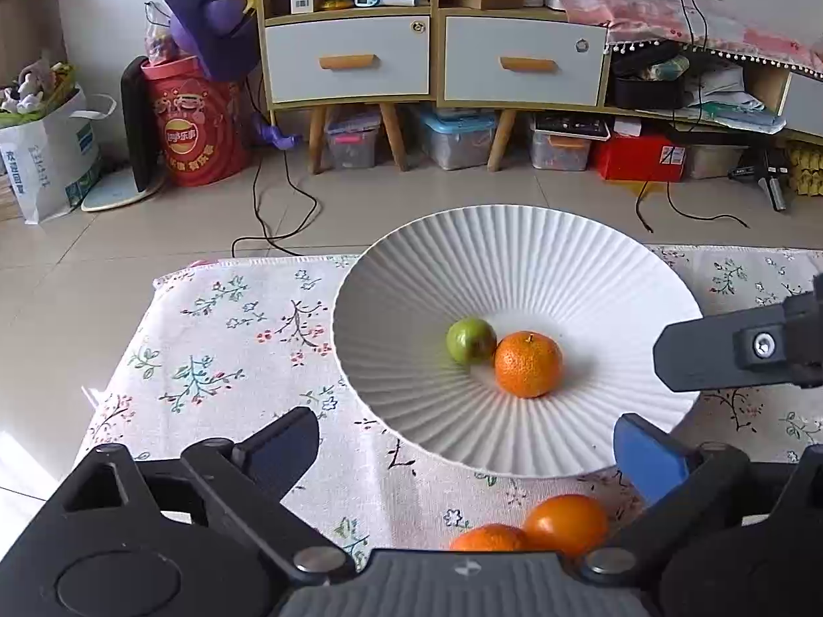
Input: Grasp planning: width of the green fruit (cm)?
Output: Maybe 2.7cm.
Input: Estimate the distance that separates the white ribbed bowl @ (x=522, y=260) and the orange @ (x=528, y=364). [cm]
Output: Roughly 10.1cm.
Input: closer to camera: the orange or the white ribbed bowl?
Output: the orange
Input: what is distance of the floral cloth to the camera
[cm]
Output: The floral cloth sits about 28.7cm away.
